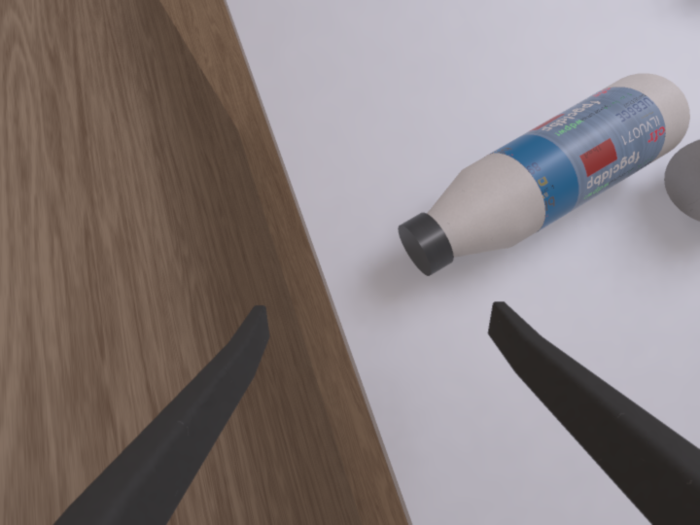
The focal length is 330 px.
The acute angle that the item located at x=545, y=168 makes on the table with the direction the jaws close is 29°.
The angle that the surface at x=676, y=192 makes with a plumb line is 0°.
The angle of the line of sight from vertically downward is 18°.
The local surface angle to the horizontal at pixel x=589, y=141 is 7°.
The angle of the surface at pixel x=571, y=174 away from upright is 61°.
